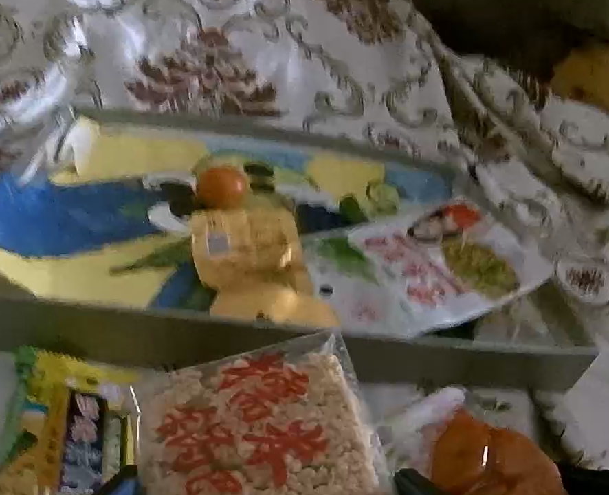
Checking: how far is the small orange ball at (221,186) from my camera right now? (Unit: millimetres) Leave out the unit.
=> 340
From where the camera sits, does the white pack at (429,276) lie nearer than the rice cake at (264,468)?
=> No.
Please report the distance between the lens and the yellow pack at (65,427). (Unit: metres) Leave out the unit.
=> 0.168
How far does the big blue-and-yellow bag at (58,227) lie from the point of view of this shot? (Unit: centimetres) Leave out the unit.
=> 28.6
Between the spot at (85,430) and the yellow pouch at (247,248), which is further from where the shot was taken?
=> yellow pouch at (247,248)
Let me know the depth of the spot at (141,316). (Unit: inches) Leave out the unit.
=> 8.0
